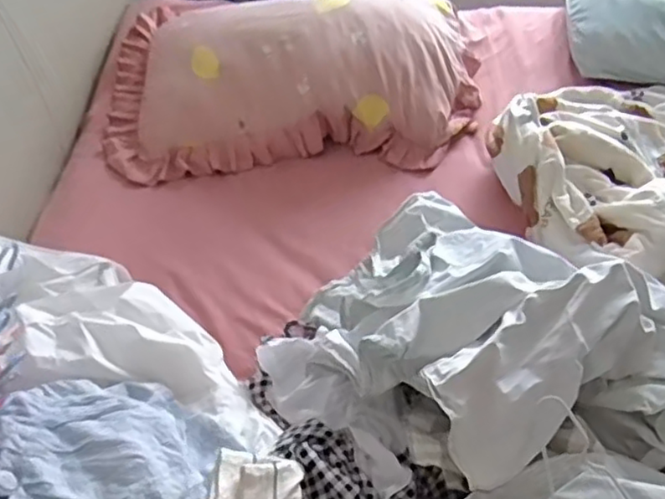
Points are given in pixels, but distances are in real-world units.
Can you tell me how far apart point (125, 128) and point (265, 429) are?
735 millimetres

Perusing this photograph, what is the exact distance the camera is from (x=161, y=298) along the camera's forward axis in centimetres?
108.4

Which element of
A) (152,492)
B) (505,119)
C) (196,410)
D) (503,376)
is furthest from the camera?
(505,119)

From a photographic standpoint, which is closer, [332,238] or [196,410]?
[196,410]

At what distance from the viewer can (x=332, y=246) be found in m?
1.19

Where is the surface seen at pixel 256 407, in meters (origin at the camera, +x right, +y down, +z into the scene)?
(-0.103, 0.229, 0.957)

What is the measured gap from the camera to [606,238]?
99.4 centimetres

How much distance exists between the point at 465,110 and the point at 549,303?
72.3 cm

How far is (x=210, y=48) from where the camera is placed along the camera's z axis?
4.514 ft

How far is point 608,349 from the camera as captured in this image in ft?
2.44

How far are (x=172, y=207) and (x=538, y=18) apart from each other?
987 mm

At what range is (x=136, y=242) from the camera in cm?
124.6

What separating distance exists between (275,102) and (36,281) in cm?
52.5

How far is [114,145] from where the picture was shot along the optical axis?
137.1 centimetres

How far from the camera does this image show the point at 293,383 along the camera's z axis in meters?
0.98

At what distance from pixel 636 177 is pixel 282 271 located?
2.070 feet

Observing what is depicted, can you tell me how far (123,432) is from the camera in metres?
0.74

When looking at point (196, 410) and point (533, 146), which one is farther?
point (533, 146)

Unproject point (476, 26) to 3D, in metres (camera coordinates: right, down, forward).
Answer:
(0.353, -0.523, 1.616)

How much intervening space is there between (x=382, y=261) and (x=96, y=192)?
1.852ft

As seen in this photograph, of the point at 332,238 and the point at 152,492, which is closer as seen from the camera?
the point at 152,492

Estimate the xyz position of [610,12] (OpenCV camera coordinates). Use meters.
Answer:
(0.617, -0.518, 1.447)

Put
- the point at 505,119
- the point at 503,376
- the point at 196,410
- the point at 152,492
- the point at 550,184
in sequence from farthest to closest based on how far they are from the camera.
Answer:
the point at 505,119 → the point at 550,184 → the point at 196,410 → the point at 503,376 → the point at 152,492
